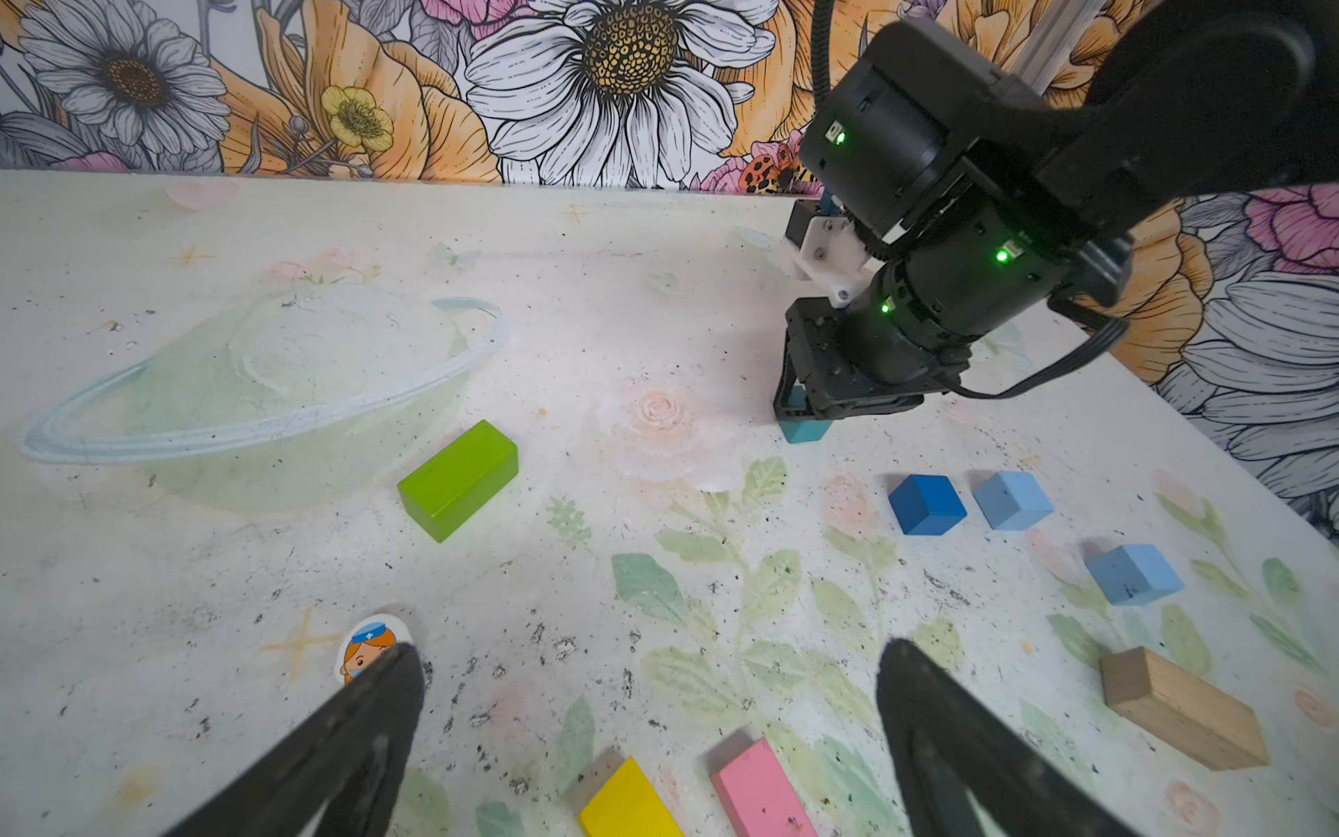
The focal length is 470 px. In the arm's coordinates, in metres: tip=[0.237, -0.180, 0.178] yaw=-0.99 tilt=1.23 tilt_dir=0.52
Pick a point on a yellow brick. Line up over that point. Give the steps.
Yellow brick: at (630, 801)
Where the gripper would land: (579, 789)
Gap right in the picture ≈ 0.021 m
Gap up in the picture ≈ -0.005 m
Picture right, in the arm's axes = (cos(yaw), sin(yaw)) = (cos(-0.99), sin(-0.99)) = (0.549, -0.836)
Picture up, in the arm's axes = (-sin(yaw), cos(yaw)) = (0.836, 0.549)
Move = gap right × picture right + gap up × picture up = 0.021 × (0.549, -0.836) + (-0.005) × (0.836, 0.549) = (0.007, -0.020) m
New position = tip + move = (0.237, -0.180) + (0.007, -0.020) = (0.244, -0.200) m
Length of the move = √(0.007² + (-0.020)²) = 0.021 m
Lined up before the move (within 0.02 m)? 0.021 ≥ 0.02, so no
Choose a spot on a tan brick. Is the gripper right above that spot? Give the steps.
Tan brick: at (1183, 707)
Where the gripper would land: (579, 789)
Gap right in the picture ≈ 0.328 m
Gap up in the picture ≈ 0.035 m
Picture right, in the arm's axes = (cos(yaw), sin(yaw)) = (cos(-0.99), sin(-0.99)) = (0.549, -0.836)
Picture up, in the arm's axes = (-sin(yaw), cos(yaw)) = (0.836, 0.549)
Move = gap right × picture right + gap up × picture up = 0.328 × (0.549, -0.836) + 0.035 × (0.836, 0.549) = (0.209, -0.255) m
New position = tip + move = (0.237, -0.180) + (0.209, -0.255) = (0.446, -0.435) m
Length of the move = √(0.209² + (-0.255)²) = 0.330 m
Lined up (within 0.02 m)? 0.330 ≥ 0.02, so no
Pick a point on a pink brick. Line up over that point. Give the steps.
Pink brick: at (758, 793)
Where the gripper would land: (579, 789)
Gap right in the picture ≈ 0.079 m
Gap up in the picture ≈ -0.002 m
Picture right, in the arm's axes = (cos(yaw), sin(yaw)) = (cos(-0.99), sin(-0.99)) = (0.549, -0.836)
Picture up, in the arm's axes = (-sin(yaw), cos(yaw)) = (0.836, 0.549)
Move = gap right × picture right + gap up × picture up = 0.079 × (0.549, -0.836) + (-0.002) × (0.836, 0.549) = (0.042, -0.067) m
New position = tip + move = (0.237, -0.180) + (0.042, -0.067) = (0.279, -0.247) m
Length of the move = √(0.042² + (-0.067)²) = 0.079 m
Lined up before the move (within 0.02 m)? 0.079 ≥ 0.02, so no
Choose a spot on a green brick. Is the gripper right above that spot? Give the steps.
Green brick: at (458, 478)
Where the gripper would land: (579, 789)
Gap right in the picture ≈ -0.082 m
Gap up in the picture ≈ 0.126 m
Picture right, in the arm's axes = (cos(yaw), sin(yaw)) = (cos(-0.99), sin(-0.99)) = (0.549, -0.836)
Picture up, in the arm's axes = (-sin(yaw), cos(yaw)) = (0.836, 0.549)
Move = gap right × picture right + gap up × picture up = -0.082 × (0.549, -0.836) + 0.126 × (0.836, 0.549) = (0.060, 0.138) m
New position = tip + move = (0.237, -0.180) + (0.060, 0.138) = (0.297, -0.042) m
Length of the move = √(0.060² + 0.138²) = 0.150 m
Lined up (within 0.02 m)? 0.150 ≥ 0.02, so no
